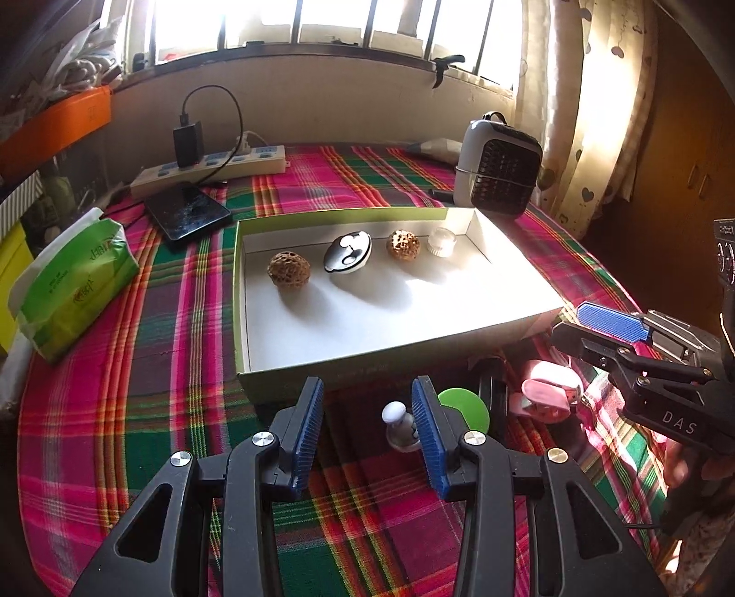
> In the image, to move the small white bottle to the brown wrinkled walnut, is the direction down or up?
up
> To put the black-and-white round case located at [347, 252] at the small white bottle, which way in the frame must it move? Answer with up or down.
down
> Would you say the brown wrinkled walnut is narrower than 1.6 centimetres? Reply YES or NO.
NO
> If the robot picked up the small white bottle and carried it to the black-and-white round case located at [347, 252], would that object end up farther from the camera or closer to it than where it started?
farther
